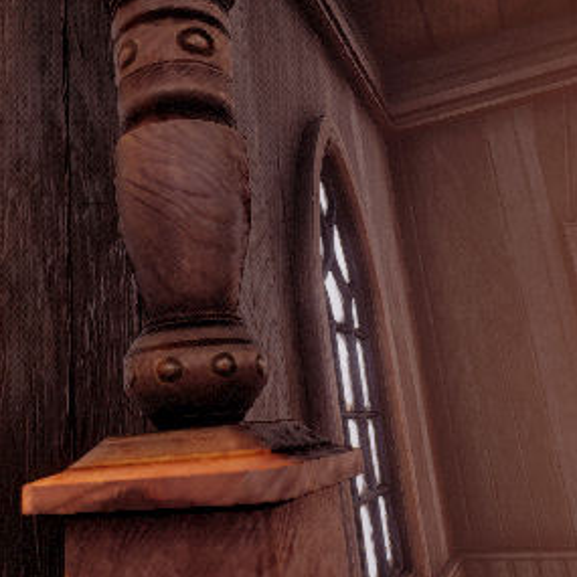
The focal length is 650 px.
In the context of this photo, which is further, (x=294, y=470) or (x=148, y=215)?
(x=148, y=215)

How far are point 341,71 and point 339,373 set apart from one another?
205 centimetres

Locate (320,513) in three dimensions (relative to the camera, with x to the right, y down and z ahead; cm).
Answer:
(4, 30, 91)

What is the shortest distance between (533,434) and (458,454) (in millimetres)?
488

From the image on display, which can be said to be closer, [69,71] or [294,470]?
[294,470]

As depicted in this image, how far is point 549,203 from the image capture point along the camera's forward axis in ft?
14.8

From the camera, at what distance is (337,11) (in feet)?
12.3

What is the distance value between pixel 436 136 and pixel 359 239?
1.95m

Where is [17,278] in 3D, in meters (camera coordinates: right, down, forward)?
(-0.45, -0.02, 1.04)

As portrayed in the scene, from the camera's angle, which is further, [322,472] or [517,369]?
[517,369]

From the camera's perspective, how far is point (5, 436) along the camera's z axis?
97 centimetres

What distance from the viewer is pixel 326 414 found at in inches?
88.9

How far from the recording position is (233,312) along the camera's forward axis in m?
0.96

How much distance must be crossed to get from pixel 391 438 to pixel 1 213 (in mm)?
2499

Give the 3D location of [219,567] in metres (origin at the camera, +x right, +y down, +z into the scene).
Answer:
(-0.08, 0.31, 0.75)

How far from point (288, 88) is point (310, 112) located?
30cm

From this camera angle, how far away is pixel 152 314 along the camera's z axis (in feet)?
3.09

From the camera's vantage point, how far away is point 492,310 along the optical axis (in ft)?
14.9

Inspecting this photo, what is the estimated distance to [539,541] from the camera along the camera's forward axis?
168 inches

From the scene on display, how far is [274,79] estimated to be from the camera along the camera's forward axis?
2592 millimetres

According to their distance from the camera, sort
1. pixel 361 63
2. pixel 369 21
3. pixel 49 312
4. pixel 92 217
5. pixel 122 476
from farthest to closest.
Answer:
1. pixel 369 21
2. pixel 361 63
3. pixel 92 217
4. pixel 49 312
5. pixel 122 476

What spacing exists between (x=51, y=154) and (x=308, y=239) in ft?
4.41

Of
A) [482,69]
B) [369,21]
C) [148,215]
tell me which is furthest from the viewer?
[482,69]
